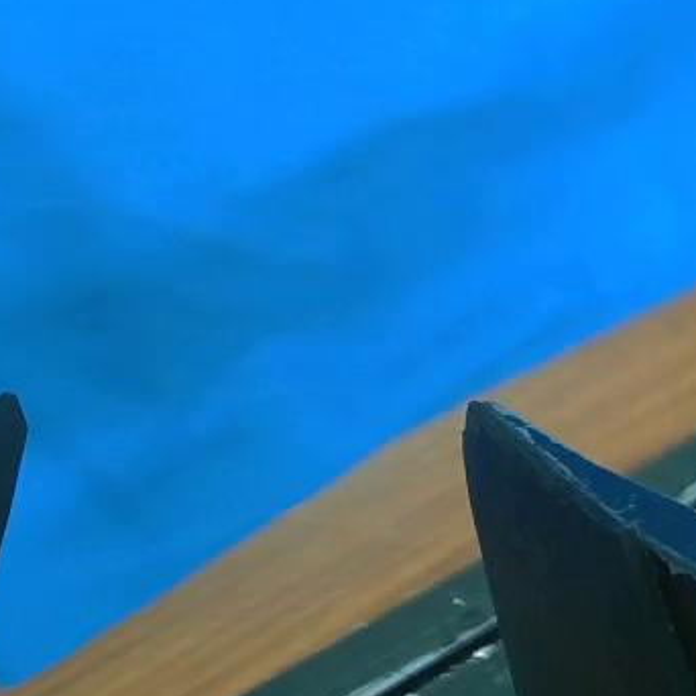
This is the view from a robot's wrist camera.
jaw tip to the blue cloth at [226, 127] distance: 11 centimetres
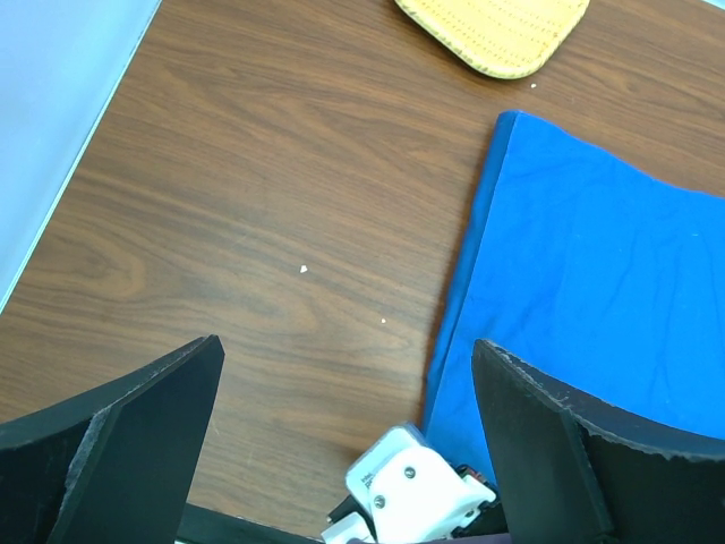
jaw tip to the blue cloth at [590, 271] distance: 32 centimetres
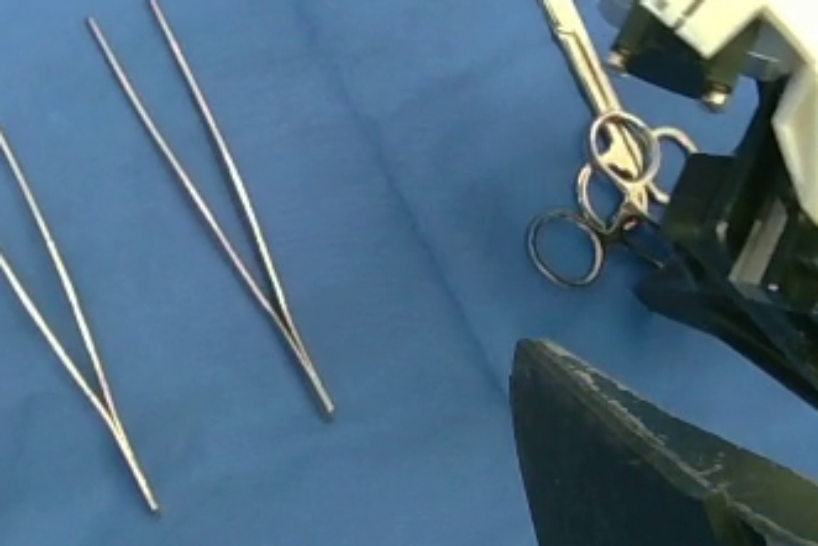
jaw tip to the scissors at [626, 144] distance: 23 centimetres
